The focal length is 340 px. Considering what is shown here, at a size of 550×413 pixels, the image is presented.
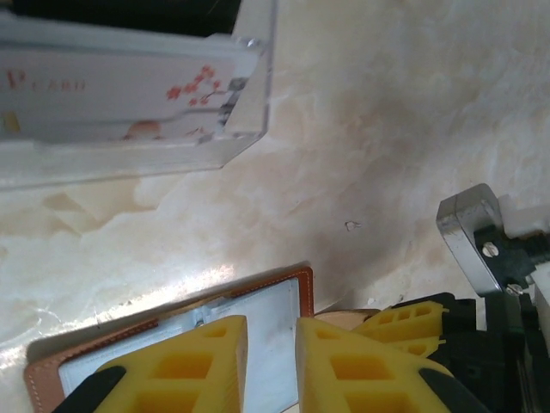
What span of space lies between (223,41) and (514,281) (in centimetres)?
14.3

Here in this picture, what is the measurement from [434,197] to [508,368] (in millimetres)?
162

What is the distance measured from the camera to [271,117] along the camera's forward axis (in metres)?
0.187

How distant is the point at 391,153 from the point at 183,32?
17.4 cm

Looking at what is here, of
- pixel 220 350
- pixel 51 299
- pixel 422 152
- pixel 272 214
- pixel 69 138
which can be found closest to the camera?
pixel 220 350

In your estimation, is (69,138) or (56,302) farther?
(56,302)

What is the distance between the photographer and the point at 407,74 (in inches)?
9.30

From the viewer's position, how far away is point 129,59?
0.103 metres

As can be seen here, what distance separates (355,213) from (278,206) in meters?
0.066

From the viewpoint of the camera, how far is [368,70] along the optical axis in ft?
0.710

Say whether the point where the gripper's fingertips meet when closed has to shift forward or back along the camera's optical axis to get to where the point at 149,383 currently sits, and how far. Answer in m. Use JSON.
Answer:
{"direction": "back", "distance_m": 0.035}

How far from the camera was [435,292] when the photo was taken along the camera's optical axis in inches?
12.56

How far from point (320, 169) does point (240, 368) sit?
15.5 cm

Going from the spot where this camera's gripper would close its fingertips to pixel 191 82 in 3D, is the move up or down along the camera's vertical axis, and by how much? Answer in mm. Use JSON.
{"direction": "up", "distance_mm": 80}

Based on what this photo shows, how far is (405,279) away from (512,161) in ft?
0.602

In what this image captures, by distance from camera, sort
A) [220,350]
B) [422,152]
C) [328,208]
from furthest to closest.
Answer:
[422,152]
[328,208]
[220,350]

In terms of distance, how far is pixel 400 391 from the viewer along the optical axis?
2.26 inches

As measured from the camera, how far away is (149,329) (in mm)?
168

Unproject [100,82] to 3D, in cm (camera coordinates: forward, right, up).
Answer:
(10.6, -5.3, 4.0)

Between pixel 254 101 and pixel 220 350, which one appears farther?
pixel 254 101

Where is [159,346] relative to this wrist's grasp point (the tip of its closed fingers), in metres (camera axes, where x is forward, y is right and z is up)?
(-0.022, -0.024, 0.005)

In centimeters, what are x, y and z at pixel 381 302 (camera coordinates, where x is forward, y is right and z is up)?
(27.7, 9.2, -7.6)

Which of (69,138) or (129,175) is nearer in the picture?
(69,138)

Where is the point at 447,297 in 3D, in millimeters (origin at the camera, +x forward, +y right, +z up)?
(199, 106, -52)

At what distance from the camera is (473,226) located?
0.453 feet

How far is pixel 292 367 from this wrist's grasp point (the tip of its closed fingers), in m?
0.151

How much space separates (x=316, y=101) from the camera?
0.200 m
